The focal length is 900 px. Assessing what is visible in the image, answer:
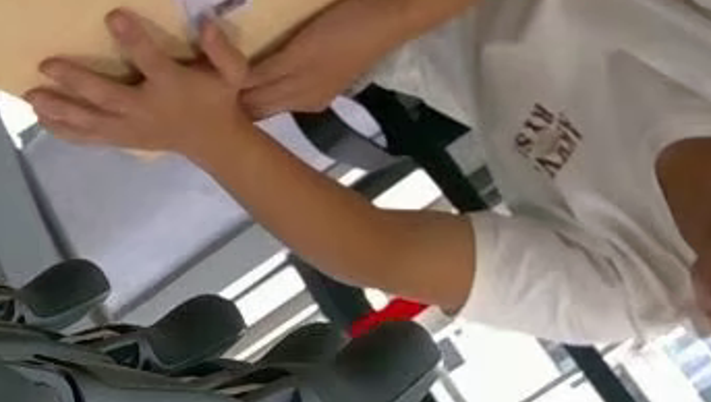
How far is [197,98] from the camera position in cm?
63.7

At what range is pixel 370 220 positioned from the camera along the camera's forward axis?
0.810m

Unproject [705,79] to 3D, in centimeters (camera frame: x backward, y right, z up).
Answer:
(-84.0, 30.2, 11.0)

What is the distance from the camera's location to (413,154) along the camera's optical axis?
1.366m

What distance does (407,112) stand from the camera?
1363 mm

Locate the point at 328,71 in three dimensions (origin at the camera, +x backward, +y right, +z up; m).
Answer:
(-0.736, -0.024, 0.107)

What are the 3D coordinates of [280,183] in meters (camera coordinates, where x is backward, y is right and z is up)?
(-0.734, -0.063, 0.015)

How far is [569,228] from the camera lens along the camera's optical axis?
933mm

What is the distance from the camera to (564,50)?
2.943ft

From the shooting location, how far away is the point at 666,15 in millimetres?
839

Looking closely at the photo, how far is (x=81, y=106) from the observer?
0.593 metres

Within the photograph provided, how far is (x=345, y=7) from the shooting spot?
28.49 inches
